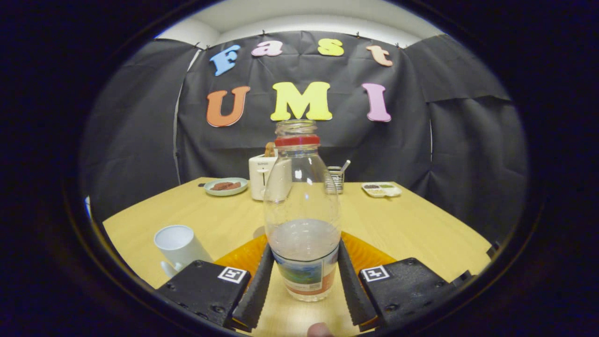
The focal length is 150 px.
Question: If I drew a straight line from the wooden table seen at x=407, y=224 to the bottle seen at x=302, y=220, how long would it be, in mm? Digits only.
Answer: 387

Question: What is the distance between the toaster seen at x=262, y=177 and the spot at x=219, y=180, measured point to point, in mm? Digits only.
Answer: 363

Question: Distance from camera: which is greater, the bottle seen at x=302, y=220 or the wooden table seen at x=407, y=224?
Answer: wooden table

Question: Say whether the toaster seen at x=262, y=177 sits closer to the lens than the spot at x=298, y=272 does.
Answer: no

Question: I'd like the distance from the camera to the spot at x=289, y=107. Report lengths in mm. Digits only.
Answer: 788

